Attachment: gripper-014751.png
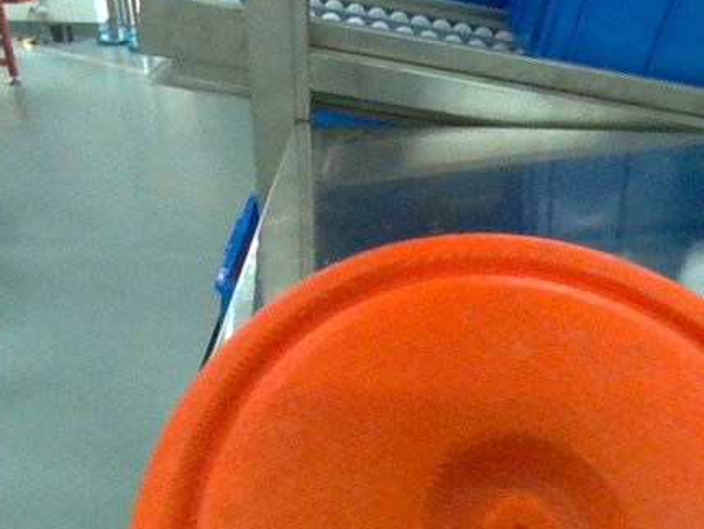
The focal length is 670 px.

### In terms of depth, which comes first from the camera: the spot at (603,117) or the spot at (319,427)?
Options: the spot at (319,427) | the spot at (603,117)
the spot at (319,427)

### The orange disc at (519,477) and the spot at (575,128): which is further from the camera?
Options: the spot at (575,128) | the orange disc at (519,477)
the spot at (575,128)

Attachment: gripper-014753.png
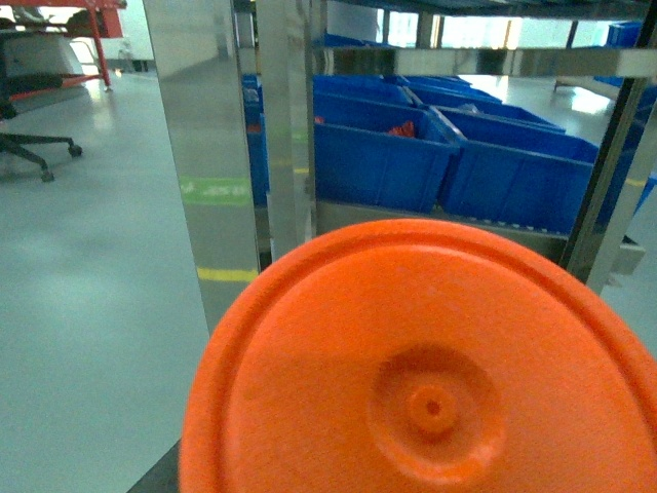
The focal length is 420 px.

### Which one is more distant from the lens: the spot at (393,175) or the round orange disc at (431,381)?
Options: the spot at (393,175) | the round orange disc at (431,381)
the spot at (393,175)

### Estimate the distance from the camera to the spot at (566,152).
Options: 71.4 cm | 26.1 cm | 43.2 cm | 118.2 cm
118.2 cm

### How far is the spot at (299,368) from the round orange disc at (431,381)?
2.5 cm

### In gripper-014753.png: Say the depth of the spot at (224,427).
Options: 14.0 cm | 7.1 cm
7.1 cm

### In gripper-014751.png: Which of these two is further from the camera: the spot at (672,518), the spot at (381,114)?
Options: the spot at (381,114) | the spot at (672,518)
the spot at (381,114)

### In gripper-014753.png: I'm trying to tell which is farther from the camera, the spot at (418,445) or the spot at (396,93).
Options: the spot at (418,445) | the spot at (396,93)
the spot at (396,93)

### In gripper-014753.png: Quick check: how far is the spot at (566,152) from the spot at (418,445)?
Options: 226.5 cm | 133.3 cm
133.3 cm

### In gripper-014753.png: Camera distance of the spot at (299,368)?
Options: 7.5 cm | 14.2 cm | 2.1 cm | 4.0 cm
7.5 cm

